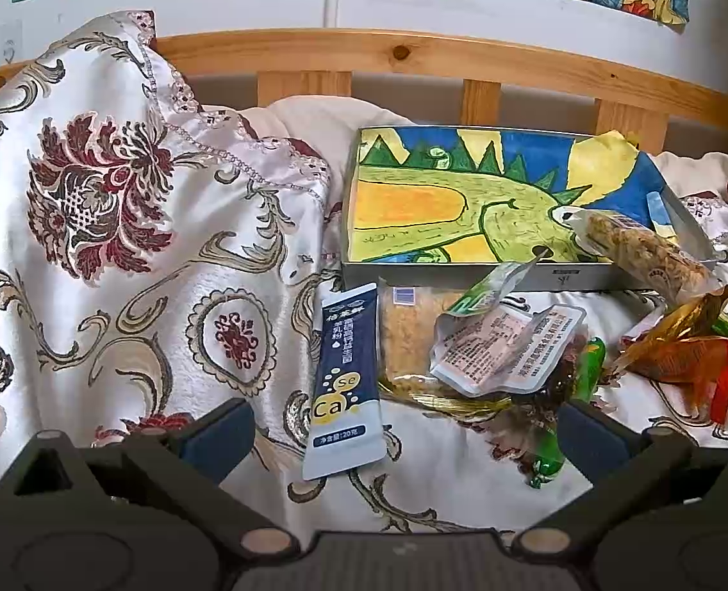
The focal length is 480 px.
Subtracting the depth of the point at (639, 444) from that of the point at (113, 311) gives 19.5 cm.
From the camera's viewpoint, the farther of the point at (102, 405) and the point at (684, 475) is the point at (102, 405).
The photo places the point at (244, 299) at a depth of 30.7 cm.
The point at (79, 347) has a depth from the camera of 26.2 cm.
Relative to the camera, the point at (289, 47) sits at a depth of 52.8 cm.
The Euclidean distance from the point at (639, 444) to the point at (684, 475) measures 1.8 cm.
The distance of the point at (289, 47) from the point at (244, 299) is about 38.0 cm.
